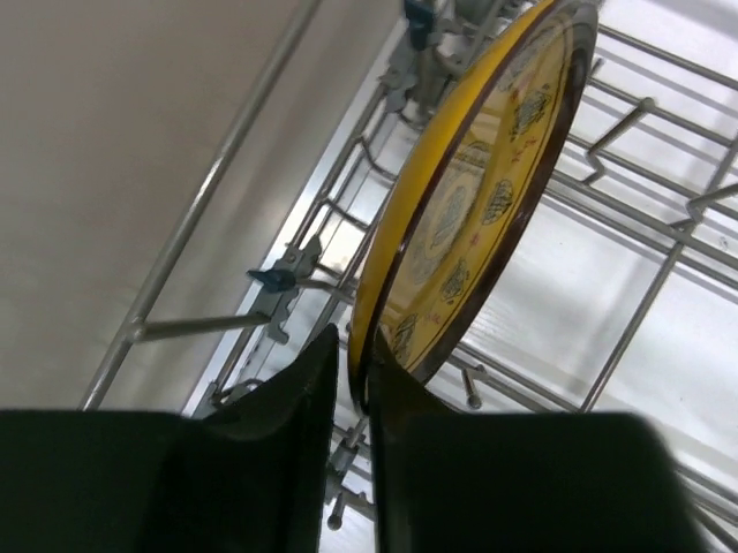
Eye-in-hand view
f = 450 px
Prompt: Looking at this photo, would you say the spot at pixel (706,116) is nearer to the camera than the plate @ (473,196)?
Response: No.

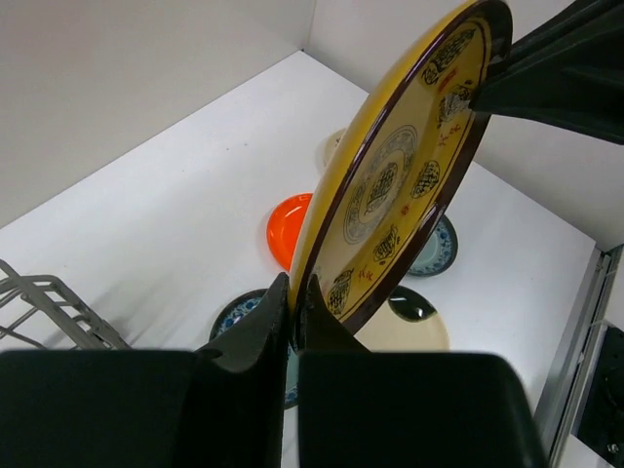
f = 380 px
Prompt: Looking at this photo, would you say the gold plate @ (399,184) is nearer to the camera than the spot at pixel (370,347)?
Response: Yes.

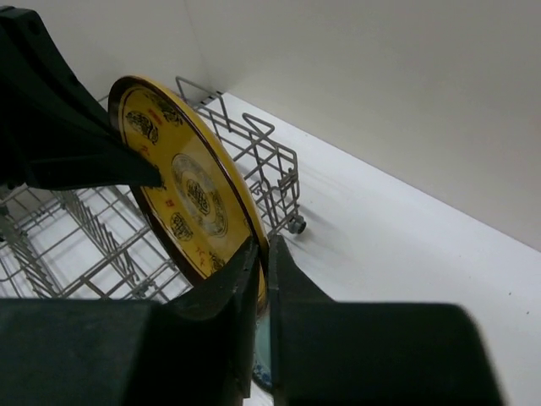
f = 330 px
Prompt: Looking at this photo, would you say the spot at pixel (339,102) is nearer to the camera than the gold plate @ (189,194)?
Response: No.

